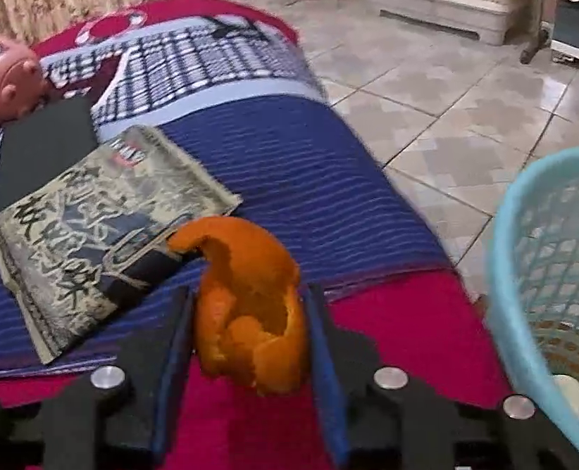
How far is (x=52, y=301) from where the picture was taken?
0.568ft

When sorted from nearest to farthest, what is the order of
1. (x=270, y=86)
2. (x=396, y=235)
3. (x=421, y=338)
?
(x=421, y=338) → (x=396, y=235) → (x=270, y=86)

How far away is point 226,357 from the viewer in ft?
0.33

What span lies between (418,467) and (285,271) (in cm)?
6.4

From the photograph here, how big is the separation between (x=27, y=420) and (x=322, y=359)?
0.199ft

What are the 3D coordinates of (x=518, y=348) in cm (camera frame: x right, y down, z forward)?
(8.8, 4.5, 14.6)

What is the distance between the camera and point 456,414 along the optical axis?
6.9cm

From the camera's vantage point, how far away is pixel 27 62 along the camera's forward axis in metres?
0.31

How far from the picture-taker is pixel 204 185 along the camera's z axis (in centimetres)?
22.2

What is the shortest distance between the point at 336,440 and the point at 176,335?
4.3 centimetres

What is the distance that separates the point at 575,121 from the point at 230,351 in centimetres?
148.3

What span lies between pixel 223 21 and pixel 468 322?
1.265ft

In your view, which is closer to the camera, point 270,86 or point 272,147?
point 272,147

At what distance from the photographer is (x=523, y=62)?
4.864 feet

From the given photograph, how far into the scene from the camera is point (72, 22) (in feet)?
6.90

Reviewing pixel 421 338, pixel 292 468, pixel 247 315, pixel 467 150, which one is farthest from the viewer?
pixel 467 150

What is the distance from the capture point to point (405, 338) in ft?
0.54

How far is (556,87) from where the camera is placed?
133.7 cm

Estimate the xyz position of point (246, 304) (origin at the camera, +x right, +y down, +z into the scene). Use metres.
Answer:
(-0.011, 0.017, 0.107)

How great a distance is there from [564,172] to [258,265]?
22.5cm

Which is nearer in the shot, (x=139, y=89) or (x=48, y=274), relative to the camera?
(x=48, y=274)

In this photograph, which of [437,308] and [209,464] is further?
[437,308]

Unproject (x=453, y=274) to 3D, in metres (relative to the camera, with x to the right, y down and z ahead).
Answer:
(0.080, 0.020, 0.202)
